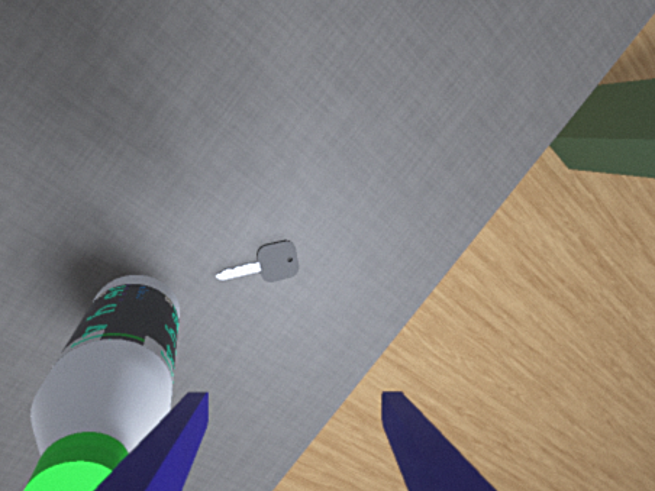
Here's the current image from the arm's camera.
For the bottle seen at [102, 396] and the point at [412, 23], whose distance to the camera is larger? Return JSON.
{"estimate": "point at [412, 23]"}
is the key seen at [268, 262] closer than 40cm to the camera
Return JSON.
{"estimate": true}
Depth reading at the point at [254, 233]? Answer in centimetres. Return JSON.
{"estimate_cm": 26}
